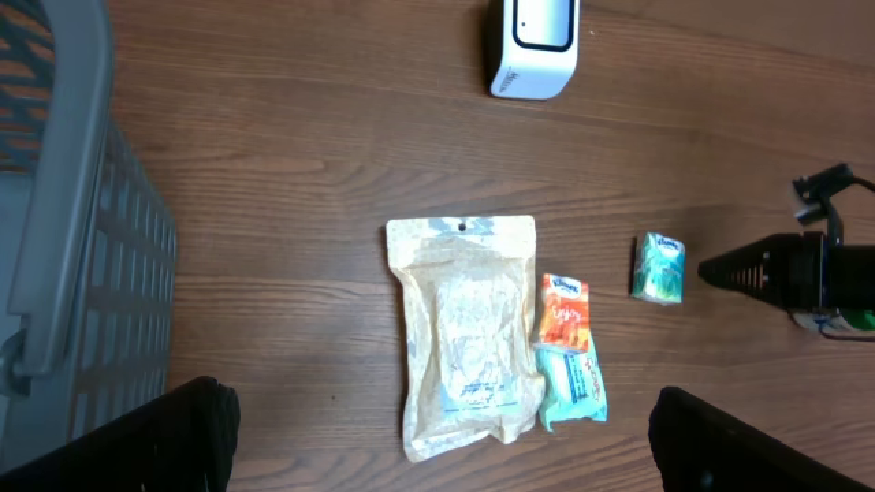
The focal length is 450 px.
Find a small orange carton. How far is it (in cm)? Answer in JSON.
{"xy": [563, 332], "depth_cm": 43.7}
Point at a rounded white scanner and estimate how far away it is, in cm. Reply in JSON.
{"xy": [533, 38], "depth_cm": 46.8}
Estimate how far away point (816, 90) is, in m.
0.67
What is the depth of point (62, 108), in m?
0.15
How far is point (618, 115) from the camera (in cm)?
56.5
